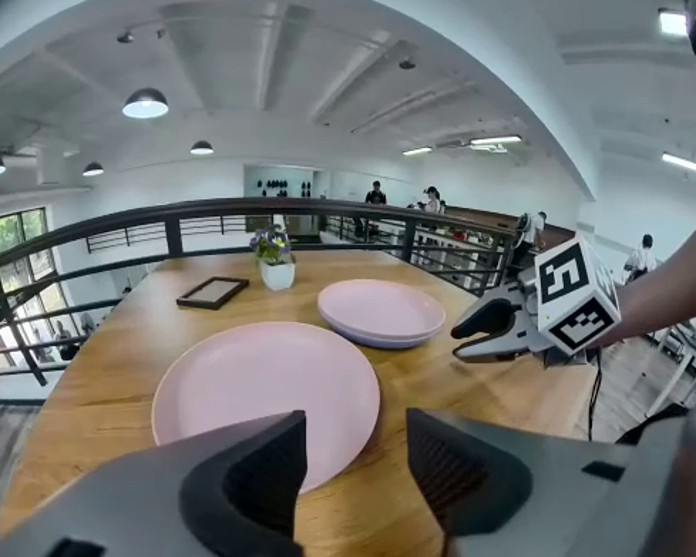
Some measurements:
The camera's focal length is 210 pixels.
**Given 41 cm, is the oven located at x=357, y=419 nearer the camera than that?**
This image doesn't seem to have an oven in it.

**Locate a single plate with one point.**
x=265, y=389

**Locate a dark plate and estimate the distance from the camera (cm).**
The camera can't see the dark plate from here.

**Give the depth of the surface at x=379, y=151 relative to the camera. Roughly is fine. Reply in plain English.**
Its depth is about 587 cm.

